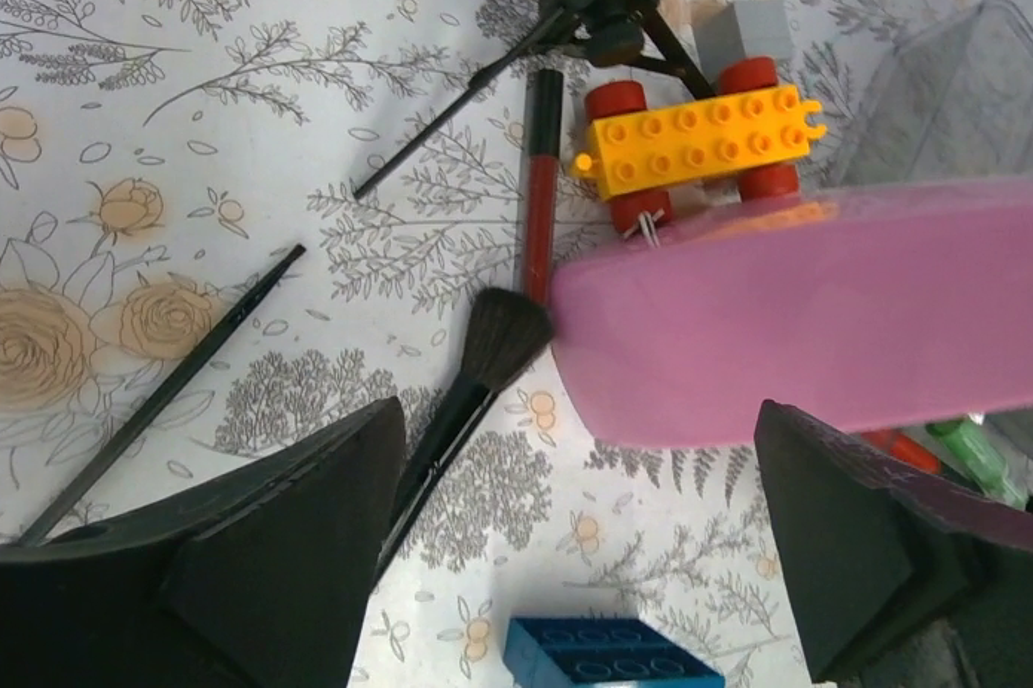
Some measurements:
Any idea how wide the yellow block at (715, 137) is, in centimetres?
Approximately 3.2 centimetres.
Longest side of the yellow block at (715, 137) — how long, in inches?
Estimated 4.3 inches.
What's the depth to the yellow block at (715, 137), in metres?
I'd say 0.278 metres.
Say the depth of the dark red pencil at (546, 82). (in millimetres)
The dark red pencil at (546, 82) sits about 273 millimetres away.
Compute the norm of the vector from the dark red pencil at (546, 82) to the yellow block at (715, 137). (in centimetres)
I'd say 7.7 centimetres.
